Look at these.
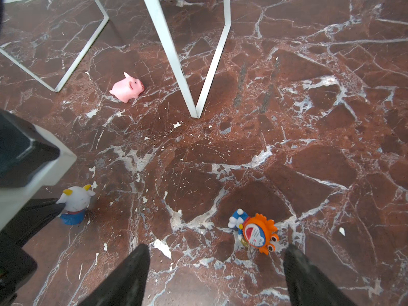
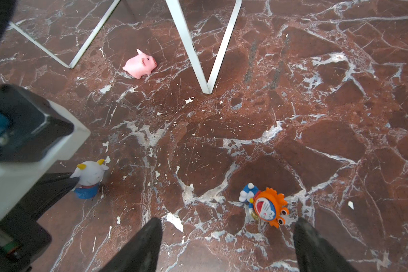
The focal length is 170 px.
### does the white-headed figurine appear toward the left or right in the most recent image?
left

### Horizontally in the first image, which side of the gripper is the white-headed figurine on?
left

